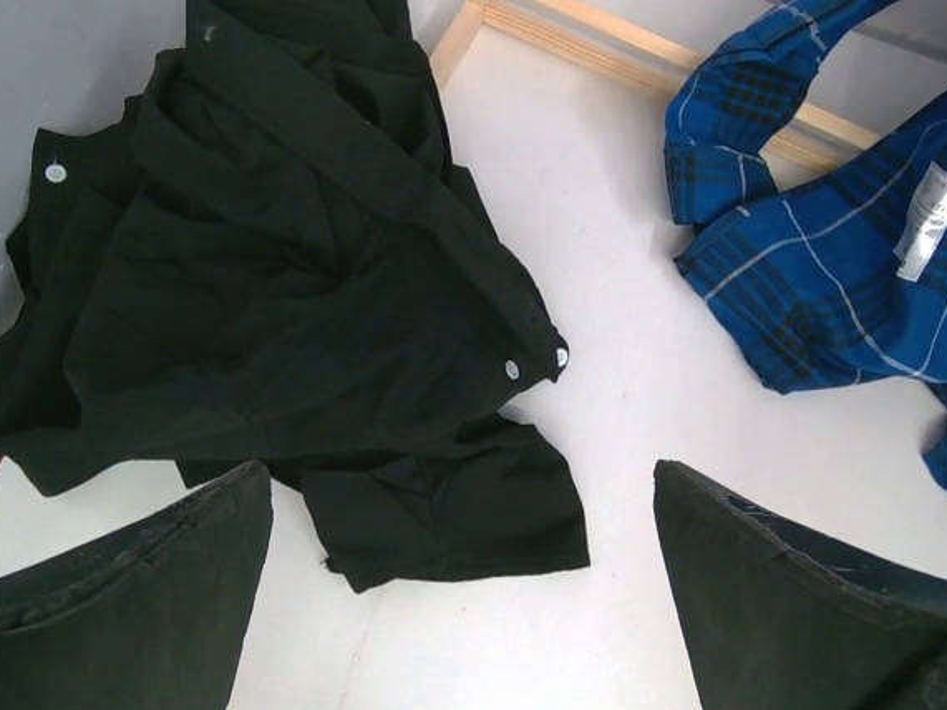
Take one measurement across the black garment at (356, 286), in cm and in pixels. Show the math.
True size: about 34.4 cm
Endpoints: (31, 189), (566, 350)
Apparent size = sqrt((566 - 31)^2 + (350 - 189)^2) = 559 px
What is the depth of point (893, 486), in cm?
40.6
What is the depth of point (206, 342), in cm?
31.9
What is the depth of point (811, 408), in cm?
41.6
